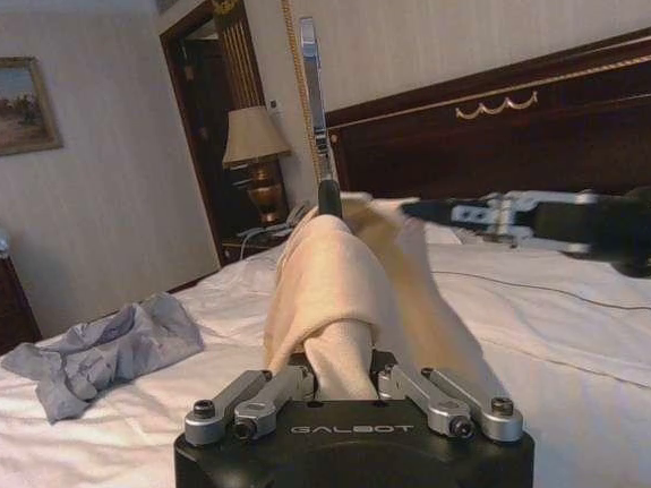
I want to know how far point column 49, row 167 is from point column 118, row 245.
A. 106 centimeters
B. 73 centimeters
B. 73 centimeters
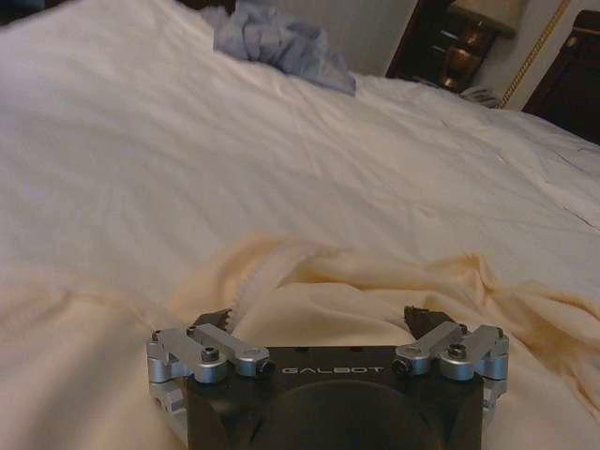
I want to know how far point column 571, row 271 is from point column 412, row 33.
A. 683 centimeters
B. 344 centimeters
B. 344 centimeters
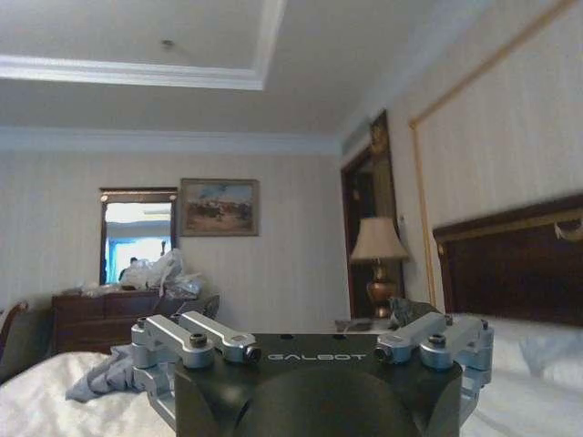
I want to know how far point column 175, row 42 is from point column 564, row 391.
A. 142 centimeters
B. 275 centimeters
B. 275 centimeters
